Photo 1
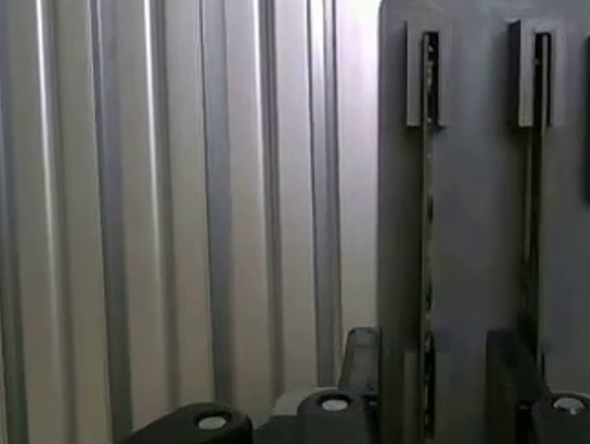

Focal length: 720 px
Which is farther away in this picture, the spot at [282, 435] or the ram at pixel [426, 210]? It's the ram at pixel [426, 210].
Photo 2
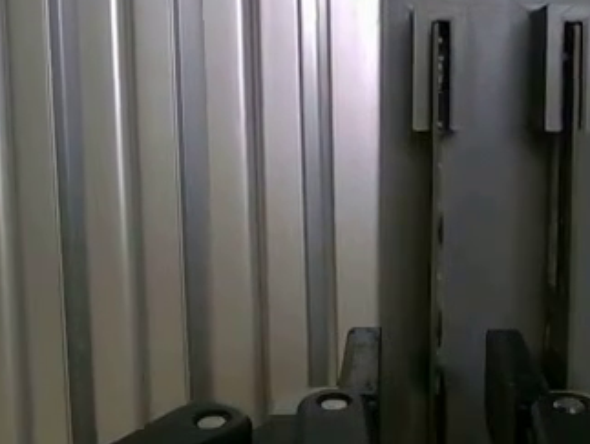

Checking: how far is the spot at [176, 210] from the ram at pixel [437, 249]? Roughly 8.4 cm in a straight line.
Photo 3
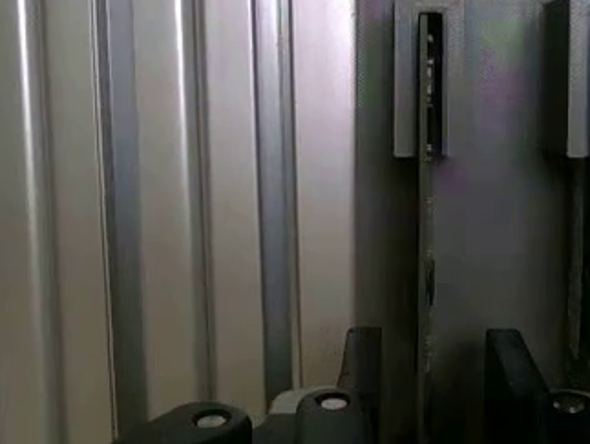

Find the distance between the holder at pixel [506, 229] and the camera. Its depth is about 17.1 cm.
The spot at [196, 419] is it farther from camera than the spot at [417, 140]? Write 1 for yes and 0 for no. 0
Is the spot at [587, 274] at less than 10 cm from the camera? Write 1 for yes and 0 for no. 0
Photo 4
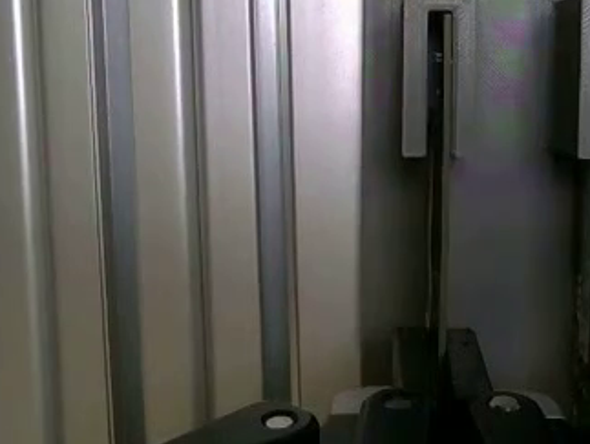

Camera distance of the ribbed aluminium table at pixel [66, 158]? About 18.6 cm from the camera.
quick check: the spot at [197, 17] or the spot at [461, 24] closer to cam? The spot at [461, 24] is closer to the camera.
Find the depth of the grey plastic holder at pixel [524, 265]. About 16.8 cm from the camera.
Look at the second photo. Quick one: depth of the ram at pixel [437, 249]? Maybe 21.7 cm.
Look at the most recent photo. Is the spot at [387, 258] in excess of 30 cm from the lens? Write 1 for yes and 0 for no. 0
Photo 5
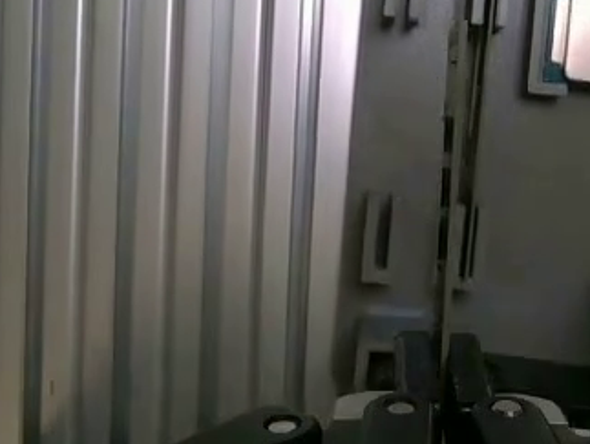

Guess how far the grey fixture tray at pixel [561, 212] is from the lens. About 31.1 cm from the camera.
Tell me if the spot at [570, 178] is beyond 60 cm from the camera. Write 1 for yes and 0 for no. 0
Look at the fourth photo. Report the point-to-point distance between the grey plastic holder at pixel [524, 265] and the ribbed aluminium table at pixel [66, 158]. Roughly 11.6 cm.
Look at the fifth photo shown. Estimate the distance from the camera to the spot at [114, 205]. Looks like 33.5 cm.
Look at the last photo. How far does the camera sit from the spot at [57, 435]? About 35.3 cm from the camera.
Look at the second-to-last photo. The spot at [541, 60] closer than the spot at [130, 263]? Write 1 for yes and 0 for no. 1
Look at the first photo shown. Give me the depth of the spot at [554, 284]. Around 25.2 cm.
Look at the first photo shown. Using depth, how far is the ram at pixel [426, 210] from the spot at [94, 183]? Approximately 12.4 cm.
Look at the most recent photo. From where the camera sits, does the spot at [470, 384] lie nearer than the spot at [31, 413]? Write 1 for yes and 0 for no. 1
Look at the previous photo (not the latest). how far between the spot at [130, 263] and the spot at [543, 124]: Straight line: 10.8 cm.
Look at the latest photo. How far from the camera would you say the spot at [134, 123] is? Somewhere near 32.9 cm.
